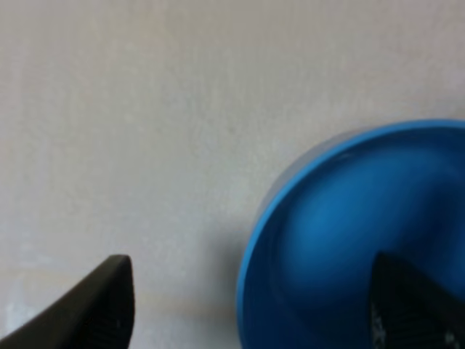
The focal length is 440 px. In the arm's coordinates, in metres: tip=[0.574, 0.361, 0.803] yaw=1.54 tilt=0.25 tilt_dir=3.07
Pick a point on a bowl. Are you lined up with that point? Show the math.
Bowl: pixel (383, 189)
Going straight down, the gripper lands at: (241, 218)
Gap right in the picture ≈ 0.062 m
Gap up in the picture ≈ 0.013 m
Picture right, in the arm's axes = (cos(yaw), sin(yaw)) = (cos(1.54), sin(1.54)) = (0.031, 1.000)
Picture up, in the arm's axes = (-sin(yaw), cos(yaw)) = (-1.000, 0.031)
Move = gap right × picture right + gap up × picture up = 0.062 × (0.031, 1.000) + 0.013 × (-1.000, 0.031) = (-0.011, 0.062) m
New position = tip + move = (0.574, 0.361) + (-0.011, 0.062) = (0.563, 0.423) m
Length of the move = √((-0.011)² + 0.062²) = 0.063 m
Lined up (within 0.02 m)? 0.063 ≥ 0.02, so no
